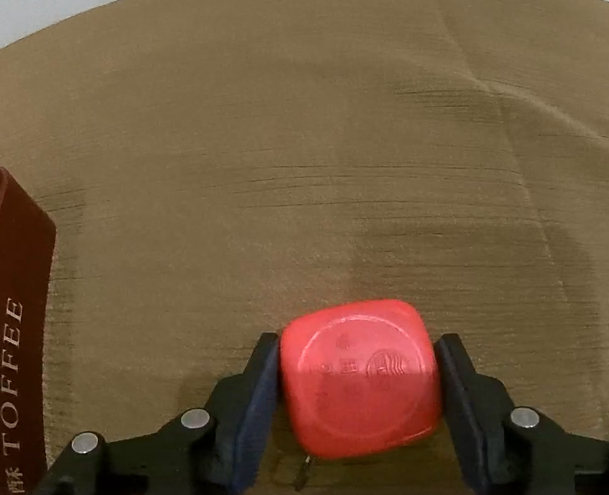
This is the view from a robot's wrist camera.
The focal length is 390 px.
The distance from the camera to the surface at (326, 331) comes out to 4.0 inches.
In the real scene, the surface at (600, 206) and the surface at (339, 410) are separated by 5.2 inches, point to point.
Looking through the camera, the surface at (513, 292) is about 4.6 inches away.
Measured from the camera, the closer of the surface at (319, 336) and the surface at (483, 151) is the surface at (319, 336).
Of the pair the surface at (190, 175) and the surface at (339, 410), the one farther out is the surface at (190, 175).
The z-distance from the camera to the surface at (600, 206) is 5.0 inches.
